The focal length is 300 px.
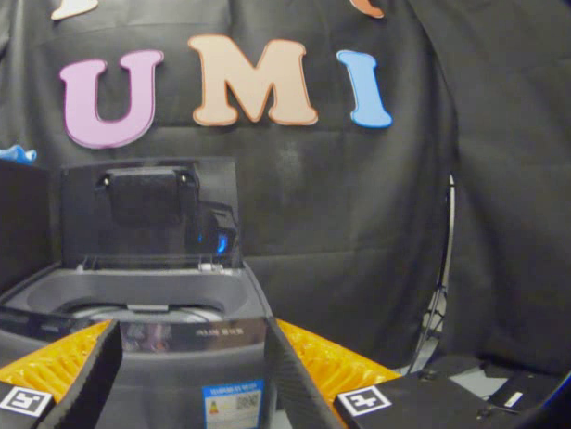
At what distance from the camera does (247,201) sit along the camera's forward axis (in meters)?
0.74

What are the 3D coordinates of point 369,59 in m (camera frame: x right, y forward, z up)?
(0.302, 0.826, 0.541)

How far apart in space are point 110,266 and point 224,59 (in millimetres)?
628

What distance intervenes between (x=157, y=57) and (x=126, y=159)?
326mm

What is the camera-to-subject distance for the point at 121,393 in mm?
206

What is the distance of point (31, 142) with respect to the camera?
60.3cm

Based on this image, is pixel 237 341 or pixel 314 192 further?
pixel 314 192

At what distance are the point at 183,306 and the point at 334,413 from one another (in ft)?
1.46

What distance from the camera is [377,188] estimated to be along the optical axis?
33.25 inches

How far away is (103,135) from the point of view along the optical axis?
643 millimetres

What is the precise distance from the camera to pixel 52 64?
0.58 metres

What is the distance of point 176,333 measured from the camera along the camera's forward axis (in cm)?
27.1

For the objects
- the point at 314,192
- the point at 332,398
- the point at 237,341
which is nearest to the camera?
the point at 332,398

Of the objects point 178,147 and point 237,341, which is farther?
point 178,147

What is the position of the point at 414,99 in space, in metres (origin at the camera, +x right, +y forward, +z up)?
(0.452, 0.874, 0.410)

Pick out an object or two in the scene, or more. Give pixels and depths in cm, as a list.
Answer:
- open-lidded washing machine [158,379]: 21.9 cm

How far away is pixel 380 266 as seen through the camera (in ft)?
2.86

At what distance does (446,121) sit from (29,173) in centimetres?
119.8
